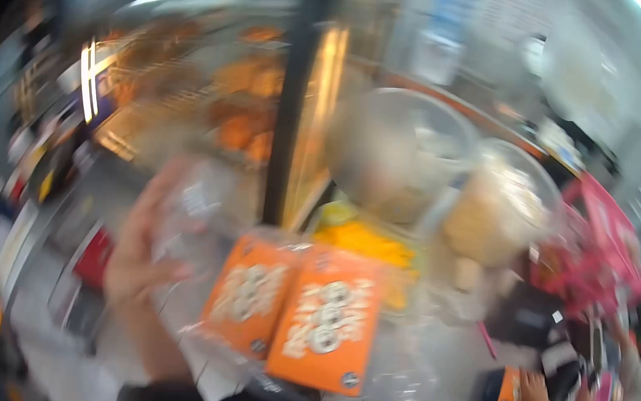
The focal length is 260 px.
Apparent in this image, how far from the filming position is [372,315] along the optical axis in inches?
11.12

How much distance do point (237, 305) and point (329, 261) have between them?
15.0 centimetres

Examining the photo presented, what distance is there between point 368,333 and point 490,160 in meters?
0.52

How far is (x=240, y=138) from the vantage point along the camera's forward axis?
51.7 cm

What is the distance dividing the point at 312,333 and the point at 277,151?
0.23m

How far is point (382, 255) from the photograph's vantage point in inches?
20.93

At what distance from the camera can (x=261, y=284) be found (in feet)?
1.17

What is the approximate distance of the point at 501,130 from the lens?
117.8 cm

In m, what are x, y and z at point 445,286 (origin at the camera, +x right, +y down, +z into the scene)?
(0.289, 0.194, 0.513)

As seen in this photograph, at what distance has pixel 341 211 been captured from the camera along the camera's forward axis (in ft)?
1.99

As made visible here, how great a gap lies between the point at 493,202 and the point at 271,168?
20.77 inches

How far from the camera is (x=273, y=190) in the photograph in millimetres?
380

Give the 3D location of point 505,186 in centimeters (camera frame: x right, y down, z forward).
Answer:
(45.7, -4.5, 51.5)

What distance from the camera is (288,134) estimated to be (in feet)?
1.06

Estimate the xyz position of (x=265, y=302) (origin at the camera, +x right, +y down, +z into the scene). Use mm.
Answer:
(-80, 144, 338)

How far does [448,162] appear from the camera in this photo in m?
0.58

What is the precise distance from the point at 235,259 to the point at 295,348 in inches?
6.93

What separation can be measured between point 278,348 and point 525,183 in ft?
2.26
